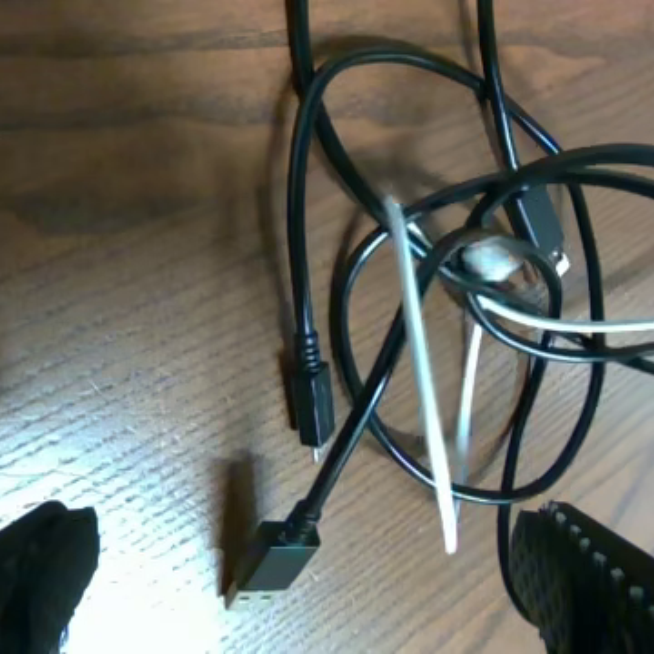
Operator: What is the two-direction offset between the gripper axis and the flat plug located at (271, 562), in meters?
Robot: It's 0.009 meters to the left and 0.047 meters down.
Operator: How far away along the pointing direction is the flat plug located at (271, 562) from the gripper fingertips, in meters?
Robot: Around 0.037 meters to go.
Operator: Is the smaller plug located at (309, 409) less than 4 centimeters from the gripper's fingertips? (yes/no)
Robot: no
